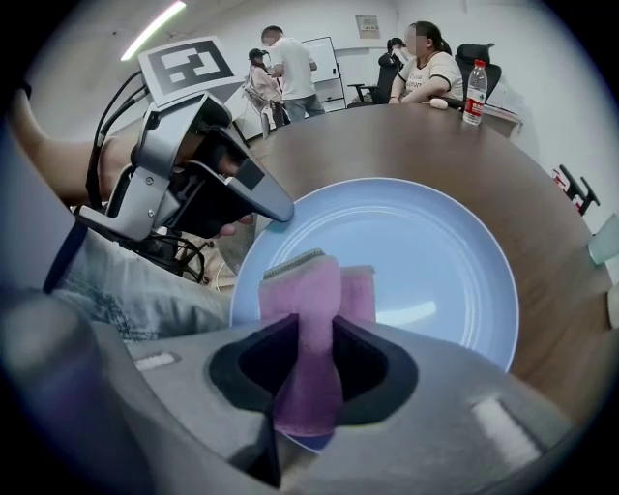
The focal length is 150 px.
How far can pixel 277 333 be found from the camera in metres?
0.08

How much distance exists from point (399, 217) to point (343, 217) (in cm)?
6.3

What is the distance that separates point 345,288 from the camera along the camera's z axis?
0.12m

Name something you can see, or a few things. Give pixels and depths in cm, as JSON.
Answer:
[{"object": "cloth", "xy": [310, 300], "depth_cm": 10.8}]

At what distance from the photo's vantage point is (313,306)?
0.346 ft

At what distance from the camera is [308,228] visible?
16.7 cm

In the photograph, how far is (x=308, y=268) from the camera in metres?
0.12

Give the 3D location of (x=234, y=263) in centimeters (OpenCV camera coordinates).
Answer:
(-10.1, 2.6, 18.1)

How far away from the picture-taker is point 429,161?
0.646ft

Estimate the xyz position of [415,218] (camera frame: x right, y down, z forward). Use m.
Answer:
(0.114, -0.029, 0.139)

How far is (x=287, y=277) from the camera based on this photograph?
12.2 centimetres

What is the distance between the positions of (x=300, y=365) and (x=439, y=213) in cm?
19.9

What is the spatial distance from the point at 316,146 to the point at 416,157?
220mm

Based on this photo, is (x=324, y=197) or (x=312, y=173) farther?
(x=312, y=173)

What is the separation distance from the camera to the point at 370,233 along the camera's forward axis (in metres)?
0.15

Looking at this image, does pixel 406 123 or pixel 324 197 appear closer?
pixel 324 197

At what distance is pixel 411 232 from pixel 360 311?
9.8 cm

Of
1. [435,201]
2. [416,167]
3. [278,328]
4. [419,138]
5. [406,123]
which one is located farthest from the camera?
[406,123]
